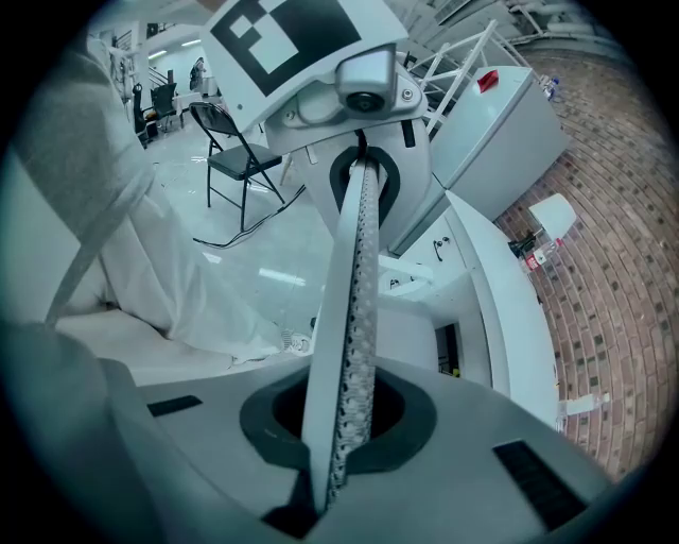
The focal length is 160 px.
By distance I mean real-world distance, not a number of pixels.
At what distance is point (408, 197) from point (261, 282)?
0.946 m

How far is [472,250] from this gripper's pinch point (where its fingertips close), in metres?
0.582

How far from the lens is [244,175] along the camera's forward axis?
2.438 ft

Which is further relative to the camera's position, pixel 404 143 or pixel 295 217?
pixel 295 217

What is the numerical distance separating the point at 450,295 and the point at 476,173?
0.711 metres

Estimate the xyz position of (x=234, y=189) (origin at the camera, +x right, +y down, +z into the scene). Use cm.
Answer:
(-93.6, -72.8, 113.2)

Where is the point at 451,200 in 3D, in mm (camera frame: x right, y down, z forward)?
(438, -298, 542)

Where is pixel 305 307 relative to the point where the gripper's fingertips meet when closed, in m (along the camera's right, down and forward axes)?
(-0.213, 0.142, 0.788)

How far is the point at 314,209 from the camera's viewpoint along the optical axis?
130.2cm

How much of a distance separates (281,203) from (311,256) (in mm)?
577

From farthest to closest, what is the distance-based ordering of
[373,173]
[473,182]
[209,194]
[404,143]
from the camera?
[209,194]
[473,182]
[373,173]
[404,143]

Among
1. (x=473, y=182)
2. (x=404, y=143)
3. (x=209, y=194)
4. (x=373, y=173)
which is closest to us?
(x=404, y=143)

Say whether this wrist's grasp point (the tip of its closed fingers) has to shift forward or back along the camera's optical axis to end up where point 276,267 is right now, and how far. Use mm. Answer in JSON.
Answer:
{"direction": "forward", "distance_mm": 848}

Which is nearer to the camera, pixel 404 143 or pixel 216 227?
pixel 404 143

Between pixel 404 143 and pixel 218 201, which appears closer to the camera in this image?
pixel 404 143

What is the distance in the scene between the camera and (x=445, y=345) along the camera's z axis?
1.050 m

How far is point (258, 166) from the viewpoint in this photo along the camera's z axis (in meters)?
0.777

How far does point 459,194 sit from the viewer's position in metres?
0.780

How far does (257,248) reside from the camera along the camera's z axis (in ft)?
3.180

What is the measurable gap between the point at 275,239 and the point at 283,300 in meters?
0.444

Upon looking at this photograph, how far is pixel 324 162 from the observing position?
3.80 inches

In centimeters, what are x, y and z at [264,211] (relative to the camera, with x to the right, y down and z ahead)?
(-61.3, -48.3, 112.8)

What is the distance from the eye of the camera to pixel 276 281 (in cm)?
91.2

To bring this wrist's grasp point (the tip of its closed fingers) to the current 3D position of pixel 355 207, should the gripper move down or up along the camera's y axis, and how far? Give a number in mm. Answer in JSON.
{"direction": "up", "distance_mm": 95}

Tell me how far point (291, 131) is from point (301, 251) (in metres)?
1.017

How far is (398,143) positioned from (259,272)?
98.8 cm

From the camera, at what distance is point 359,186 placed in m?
0.097
